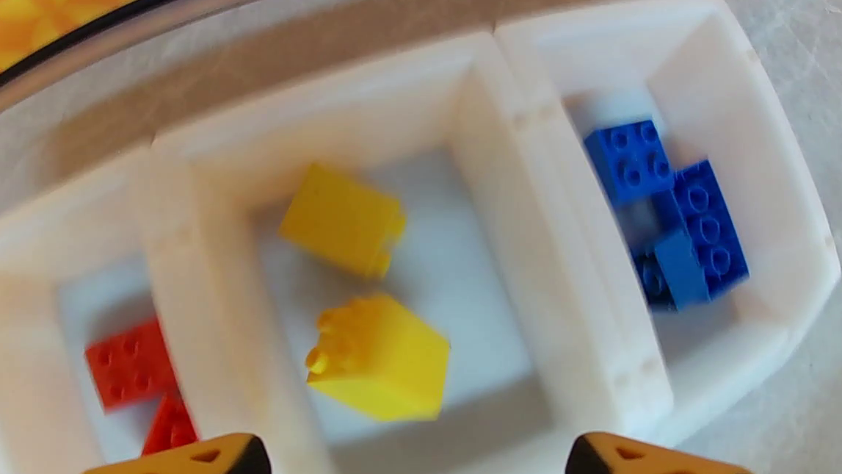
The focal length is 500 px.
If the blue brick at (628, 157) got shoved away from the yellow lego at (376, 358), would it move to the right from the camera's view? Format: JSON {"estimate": "yes"}
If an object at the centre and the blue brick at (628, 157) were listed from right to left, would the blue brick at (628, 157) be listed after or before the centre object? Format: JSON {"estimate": "before"}
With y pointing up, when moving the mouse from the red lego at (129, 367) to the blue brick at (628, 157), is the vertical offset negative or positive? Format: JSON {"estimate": "positive"}
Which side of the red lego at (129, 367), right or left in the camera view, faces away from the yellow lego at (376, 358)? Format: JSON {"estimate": "left"}
